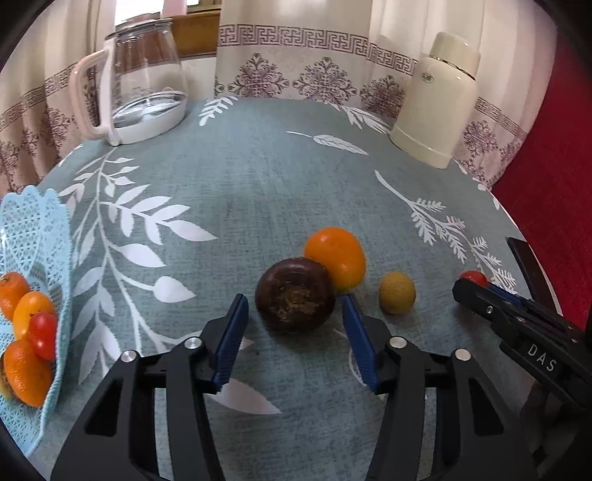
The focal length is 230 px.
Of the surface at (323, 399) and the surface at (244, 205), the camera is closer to the surface at (323, 399).
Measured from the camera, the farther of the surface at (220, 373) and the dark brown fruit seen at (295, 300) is the dark brown fruit seen at (295, 300).
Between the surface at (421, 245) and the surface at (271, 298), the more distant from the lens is the surface at (421, 245).
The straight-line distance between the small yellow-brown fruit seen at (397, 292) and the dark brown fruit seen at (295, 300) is 6.5 centimeters.
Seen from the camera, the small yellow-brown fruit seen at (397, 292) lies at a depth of 12.9 centimeters.
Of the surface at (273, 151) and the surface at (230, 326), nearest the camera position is the surface at (230, 326).
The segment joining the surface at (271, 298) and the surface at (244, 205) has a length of 9.7 centimeters.
